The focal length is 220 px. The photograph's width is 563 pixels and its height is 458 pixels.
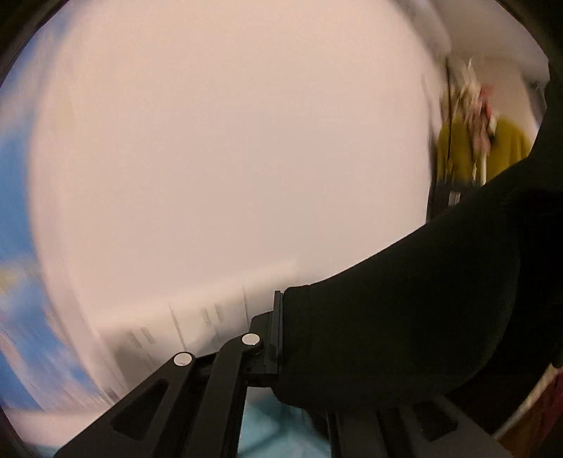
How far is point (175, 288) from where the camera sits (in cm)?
16.4

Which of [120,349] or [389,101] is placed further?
[389,101]

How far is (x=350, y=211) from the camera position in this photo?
292 millimetres

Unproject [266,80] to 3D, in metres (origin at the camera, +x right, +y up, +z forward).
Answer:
(-0.015, 0.162, 0.175)

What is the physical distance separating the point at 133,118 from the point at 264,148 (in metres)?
0.122

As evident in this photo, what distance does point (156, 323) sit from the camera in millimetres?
155

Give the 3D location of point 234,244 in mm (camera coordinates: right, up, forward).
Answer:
(-42, -4, 193)

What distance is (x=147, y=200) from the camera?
5.45 inches

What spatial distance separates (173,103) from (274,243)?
0.539ft

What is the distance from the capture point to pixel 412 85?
15.82 inches

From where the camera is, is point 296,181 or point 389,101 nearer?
point 296,181

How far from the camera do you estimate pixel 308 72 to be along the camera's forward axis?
0.204 meters

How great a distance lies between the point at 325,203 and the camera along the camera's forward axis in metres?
0.257

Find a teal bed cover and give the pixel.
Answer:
(274, 430)

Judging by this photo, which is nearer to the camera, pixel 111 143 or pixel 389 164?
pixel 111 143

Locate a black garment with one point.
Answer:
(405, 334)

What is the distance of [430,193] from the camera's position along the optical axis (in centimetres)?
55.8

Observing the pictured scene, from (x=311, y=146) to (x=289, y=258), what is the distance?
129 mm

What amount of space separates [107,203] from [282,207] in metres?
0.163
